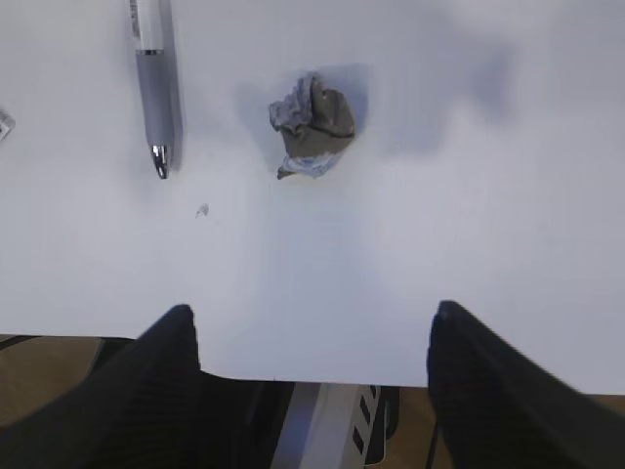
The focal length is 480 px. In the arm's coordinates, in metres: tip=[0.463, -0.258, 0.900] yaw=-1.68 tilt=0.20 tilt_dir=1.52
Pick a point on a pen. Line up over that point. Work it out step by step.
Pen: pixel (146, 26)
Going straight down, the gripper lands at: (352, 174)
Offset right in the image ≈ -0.087 m
Offset up in the image ≈ 0.061 m
Image right, in the arm's axes = (cos(yaw), sin(yaw)) = (cos(-1.68), sin(-1.68)) = (-0.109, -0.994)
Image up, in the arm's axes = (-sin(yaw), cos(yaw)) = (0.994, -0.109)
Move = offset right * image right + offset up * image up = -0.087 * (-0.109, -0.994) + 0.061 * (0.994, -0.109) = (0.070, 0.080) m
Goal = tip + move = (0.463, -0.258) + (0.070, 0.080) = (0.533, -0.178) m
Length of the move = sqrt(0.070^2 + 0.080^2) = 0.106 m
Lined up before moving (within 0.02 m)? 0.106 >= 0.02, so no
